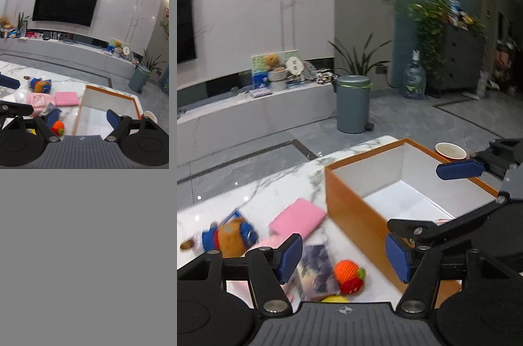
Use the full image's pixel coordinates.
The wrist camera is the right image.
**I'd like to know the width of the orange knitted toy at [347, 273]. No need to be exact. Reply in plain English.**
Just about 45 millimeters.

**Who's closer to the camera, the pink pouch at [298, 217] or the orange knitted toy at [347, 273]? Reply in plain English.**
It looks like the orange knitted toy is nearer.

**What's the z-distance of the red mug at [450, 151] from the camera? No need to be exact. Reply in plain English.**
Roughly 546 millimeters.

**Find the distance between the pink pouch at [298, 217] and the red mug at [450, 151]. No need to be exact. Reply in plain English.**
It comes to 400 millimeters.

